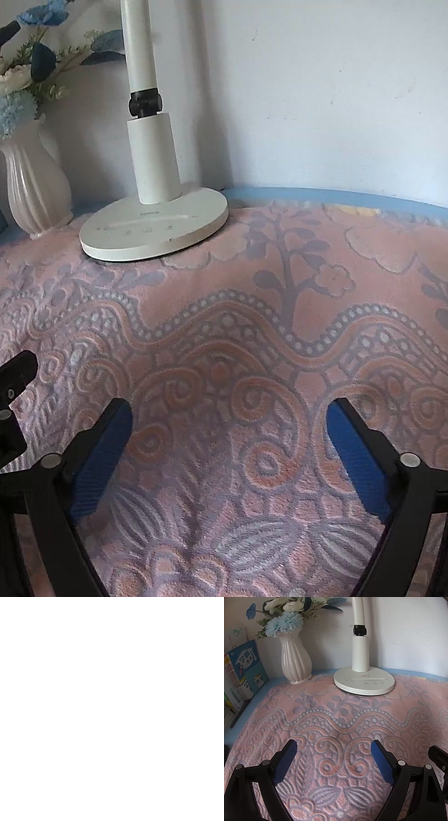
Of the two, the pink patterned cloth at (334, 717) and the surface at (264, 642), which one is farther back? Answer in a sentence.

In terms of distance to the camera, between the pink patterned cloth at (334, 717) and the surface at (264, 642) the larger belongs to the surface at (264, 642).

Of the two, the surface at (407, 738) and the surface at (317, 702), which one is farther back? Answer in a sentence.

In terms of distance to the camera, between the surface at (407, 738) and the surface at (317, 702) the larger belongs to the surface at (317, 702).

Of the two, the surface at (295, 745) and the surface at (286, 668), which one is farther back? Answer in a sentence.

In terms of distance to the camera, between the surface at (295, 745) and the surface at (286, 668) the larger belongs to the surface at (286, 668).

how about the surface at (343, 791), is it farther than 0.05 meters from the camera
Return a boolean.

True

Judge whether the surface at (286, 776) lies more than 0.08 meters away from the camera. Return a boolean.

True

I want to know how far the surface at (317, 702) is from the pink patterned cloth at (334, 717). Answer in m. Roughly is fine. Answer in a sentence.

The straight-line distance between the surface at (317, 702) and the pink patterned cloth at (334, 717) is 0.06 meters.

How far is the surface at (264, 642) located from the surface at (286, 776)? Answer in m. Roughly is fine. Answer in a sentence.

The distance separating the surface at (264, 642) and the surface at (286, 776) is roughly 0.45 meters.

What's the straight distance from the surface at (343, 791) over to the surface at (295, 745)? Answer in m. Roughly is fine. Answer in a sentence.

A straight line from the surface at (343, 791) to the surface at (295, 745) would be 0.08 meters long.

